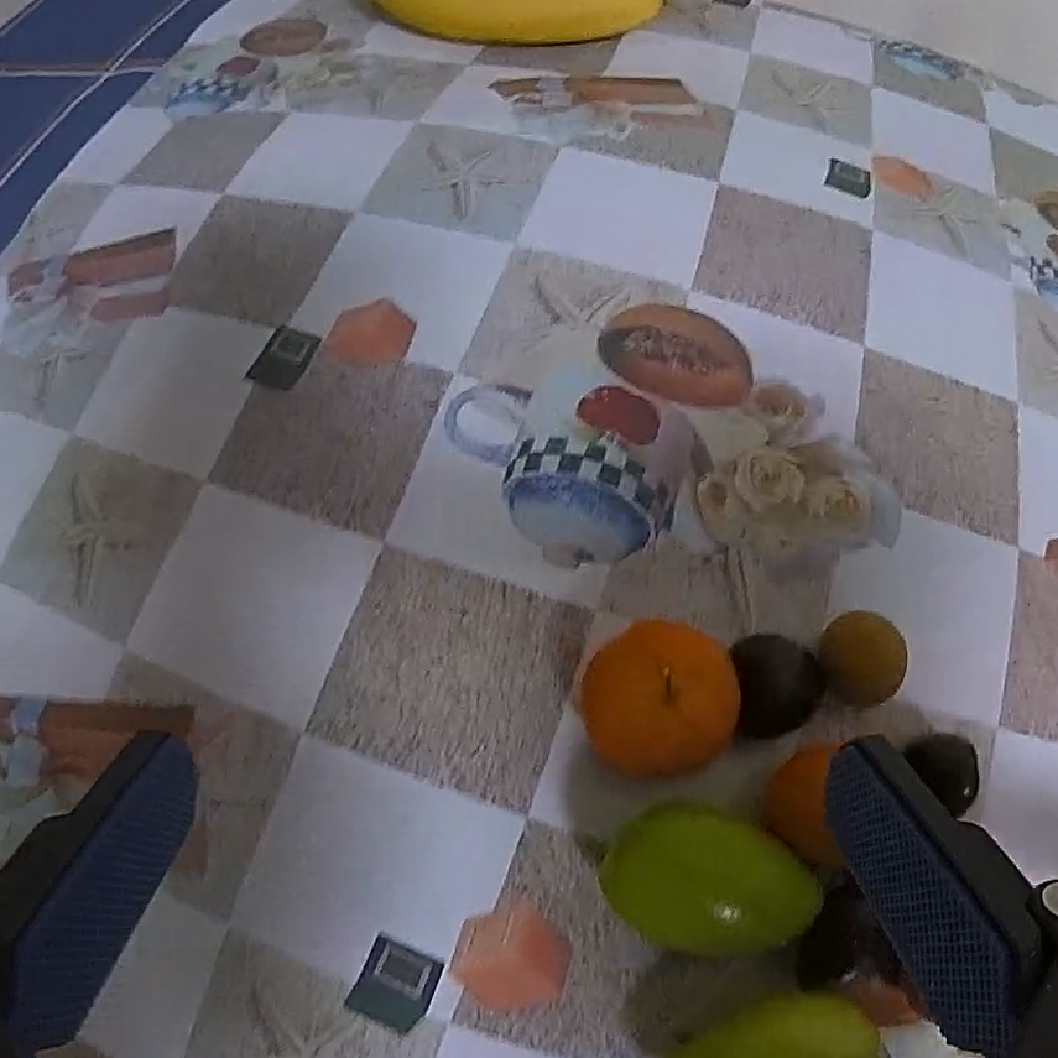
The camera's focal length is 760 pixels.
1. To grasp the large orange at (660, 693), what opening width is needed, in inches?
around 1.5 in
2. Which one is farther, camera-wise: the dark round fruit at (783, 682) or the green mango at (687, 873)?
the dark round fruit
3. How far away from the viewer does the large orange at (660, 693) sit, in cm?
around 17.1 cm
